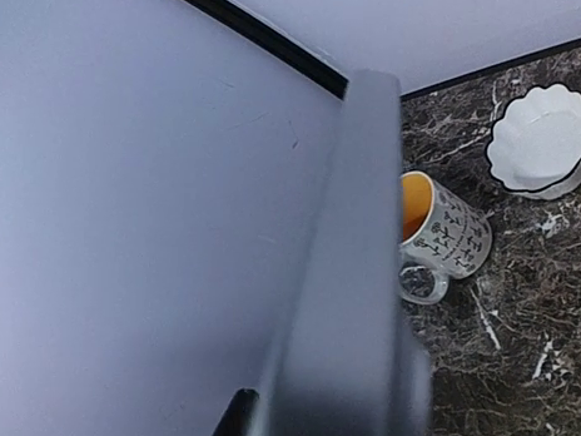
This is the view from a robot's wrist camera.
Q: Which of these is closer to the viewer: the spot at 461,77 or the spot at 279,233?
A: The spot at 461,77.
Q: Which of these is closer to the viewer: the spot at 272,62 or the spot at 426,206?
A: The spot at 426,206.
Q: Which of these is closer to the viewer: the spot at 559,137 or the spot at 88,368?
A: The spot at 559,137.
